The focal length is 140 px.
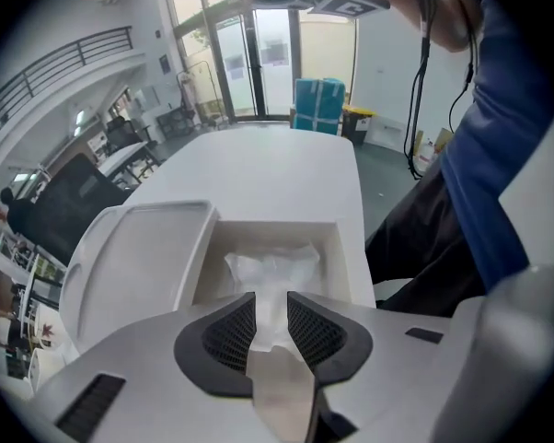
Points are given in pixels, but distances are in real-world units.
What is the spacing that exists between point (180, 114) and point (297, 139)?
4065 mm

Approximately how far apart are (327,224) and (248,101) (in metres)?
3.588

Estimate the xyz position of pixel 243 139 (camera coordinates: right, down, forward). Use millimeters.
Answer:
(-106, -264, 402)

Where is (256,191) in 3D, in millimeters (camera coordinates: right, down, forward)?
(-38, -56, 250)

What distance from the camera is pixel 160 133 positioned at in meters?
2.751

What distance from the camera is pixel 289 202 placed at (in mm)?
229

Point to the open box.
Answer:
[348, 262]

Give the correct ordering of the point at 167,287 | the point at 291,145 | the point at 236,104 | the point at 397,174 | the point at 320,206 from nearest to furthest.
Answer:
the point at 167,287 < the point at 320,206 < the point at 291,145 < the point at 397,174 < the point at 236,104

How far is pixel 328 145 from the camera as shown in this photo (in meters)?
0.348

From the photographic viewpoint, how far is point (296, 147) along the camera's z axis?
0.342 m

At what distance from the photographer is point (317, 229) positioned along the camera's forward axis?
0.635 ft

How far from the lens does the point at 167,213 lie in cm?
12.1

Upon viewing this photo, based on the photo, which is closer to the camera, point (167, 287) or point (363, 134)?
point (167, 287)

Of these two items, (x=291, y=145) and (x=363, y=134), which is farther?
(x=363, y=134)

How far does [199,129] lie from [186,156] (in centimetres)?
375.9

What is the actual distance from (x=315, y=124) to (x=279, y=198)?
1.716 meters

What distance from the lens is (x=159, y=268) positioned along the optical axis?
0.090 meters

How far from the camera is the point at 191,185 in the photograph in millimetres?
278
